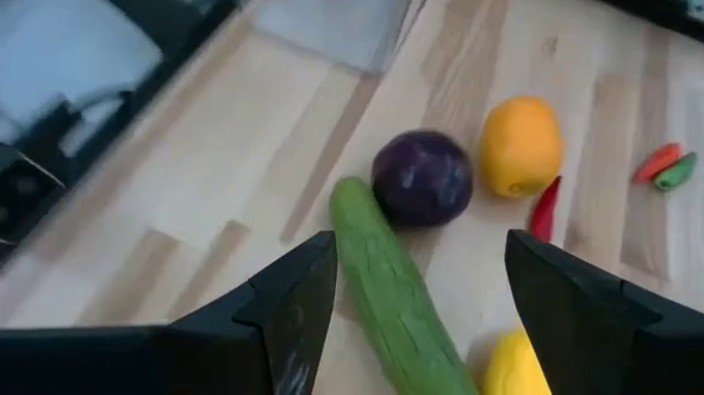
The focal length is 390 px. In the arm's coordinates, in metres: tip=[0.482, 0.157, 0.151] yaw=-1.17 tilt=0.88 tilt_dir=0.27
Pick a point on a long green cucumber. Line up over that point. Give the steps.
Long green cucumber: at (387, 282)
Where the gripper would land: (373, 324)
Error right in the picture ≈ 0.007 m
Error up in the picture ≈ 0.021 m
Picture right, in the arm's axes = (cos(yaw), sin(yaw)) = (cos(-1.17), sin(-1.17)) = (0.390, -0.921)
Picture up, in the arm's axes = (-sin(yaw), cos(yaw)) = (0.921, 0.390)
Move = error right · picture right + error up · picture up = 0.007 · (0.390, -0.921) + 0.021 · (0.921, 0.390) = (0.022, 0.002) m
New position = tip + move = (0.482, 0.157) + (0.022, 0.002) = (0.504, 0.159) m
Distance to move = √(0.022² + 0.002²) = 0.022 m
Lined up before moving (within 0.02 m)? 0.022 ≥ 0.02, so no
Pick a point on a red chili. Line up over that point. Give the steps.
Red chili: at (544, 208)
Where the gripper would land: (373, 324)
Error right in the picture ≈ 0.126 m
Error up in the picture ≈ 0.085 m
Picture right, in the arm's axes = (cos(yaw), sin(yaw)) = (cos(-1.17), sin(-1.17)) = (0.390, -0.921)
Picture up, in the arm's axes = (-sin(yaw), cos(yaw)) = (0.921, 0.390)
Move = error right · picture right + error up · picture up = 0.126 · (0.390, -0.921) + 0.085 · (0.921, 0.390) = (0.127, -0.083) m
New position = tip + move = (0.482, 0.157) + (0.127, -0.083) = (0.609, 0.074) m
Distance to move = √(0.127² + (-0.083)²) = 0.152 m
Lined up before moving (within 0.02 m)? 0.152 ≥ 0.02, so no
